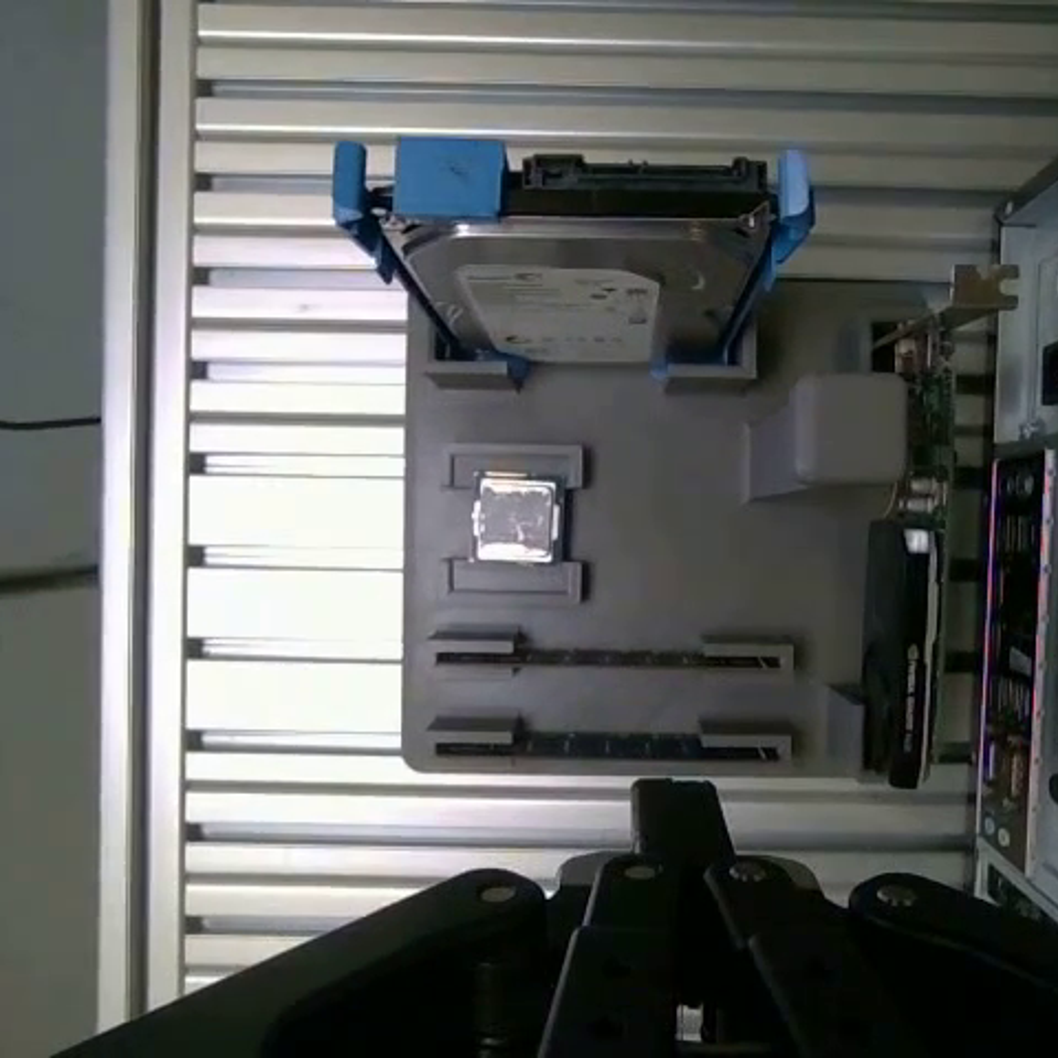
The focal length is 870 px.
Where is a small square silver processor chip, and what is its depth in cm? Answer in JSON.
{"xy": [512, 519], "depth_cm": 34.9}
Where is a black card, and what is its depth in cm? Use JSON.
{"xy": [902, 662], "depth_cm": 29.2}
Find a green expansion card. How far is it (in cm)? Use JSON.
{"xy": [933, 422], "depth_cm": 29.8}
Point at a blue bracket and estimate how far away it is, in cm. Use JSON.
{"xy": [419, 177], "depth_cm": 20.8}
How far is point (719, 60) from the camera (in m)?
0.367
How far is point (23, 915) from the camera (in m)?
1.155
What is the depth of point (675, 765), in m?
0.357
